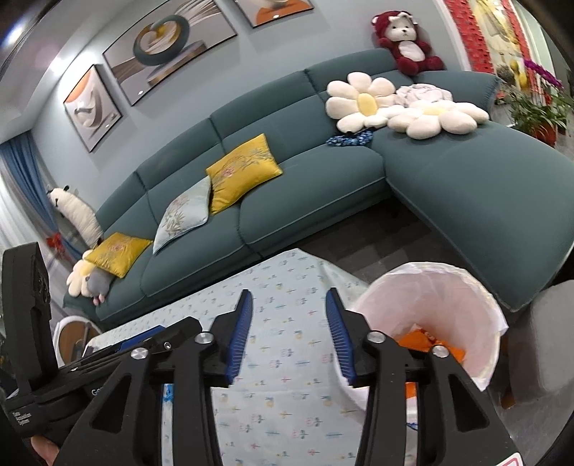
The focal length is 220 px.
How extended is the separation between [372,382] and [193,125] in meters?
1.716

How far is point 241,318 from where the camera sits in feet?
0.318

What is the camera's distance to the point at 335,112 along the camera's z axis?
1.172 meters

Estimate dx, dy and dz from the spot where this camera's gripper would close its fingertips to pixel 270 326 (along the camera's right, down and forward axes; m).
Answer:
(-0.036, 0.132, 0.290)

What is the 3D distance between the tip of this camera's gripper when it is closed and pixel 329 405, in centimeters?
24.6

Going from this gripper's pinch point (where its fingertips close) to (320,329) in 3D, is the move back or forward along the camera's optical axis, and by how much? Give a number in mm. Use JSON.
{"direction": "forward", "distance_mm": 237}

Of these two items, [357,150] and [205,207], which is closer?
[357,150]

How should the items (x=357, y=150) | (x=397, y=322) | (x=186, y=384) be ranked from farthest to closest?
(x=357, y=150) → (x=397, y=322) → (x=186, y=384)

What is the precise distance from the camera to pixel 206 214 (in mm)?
1093

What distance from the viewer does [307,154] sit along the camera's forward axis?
1.157 metres

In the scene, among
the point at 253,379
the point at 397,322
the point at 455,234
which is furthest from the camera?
the point at 455,234

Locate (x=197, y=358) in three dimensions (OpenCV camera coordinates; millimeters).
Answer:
(-32, 42, 66)

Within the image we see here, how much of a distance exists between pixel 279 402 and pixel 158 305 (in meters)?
1.117

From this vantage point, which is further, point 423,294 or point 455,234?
point 455,234

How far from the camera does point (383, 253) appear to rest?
98.2cm

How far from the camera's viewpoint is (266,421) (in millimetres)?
268

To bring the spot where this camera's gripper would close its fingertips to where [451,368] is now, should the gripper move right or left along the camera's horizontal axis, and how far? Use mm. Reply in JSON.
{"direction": "right", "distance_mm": 59}

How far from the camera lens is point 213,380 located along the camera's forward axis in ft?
0.219

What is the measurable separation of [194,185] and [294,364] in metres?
1.237

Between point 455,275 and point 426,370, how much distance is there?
0.318m

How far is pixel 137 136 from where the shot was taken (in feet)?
4.274

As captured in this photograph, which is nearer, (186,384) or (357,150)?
(186,384)

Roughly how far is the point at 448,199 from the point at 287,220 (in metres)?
0.623

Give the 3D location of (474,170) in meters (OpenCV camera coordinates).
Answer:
(0.560, -0.212, 0.471)

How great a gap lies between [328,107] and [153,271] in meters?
1.401

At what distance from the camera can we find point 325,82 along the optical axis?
119.7 cm

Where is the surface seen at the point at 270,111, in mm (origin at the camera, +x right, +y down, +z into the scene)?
(-116, -847, 1275)
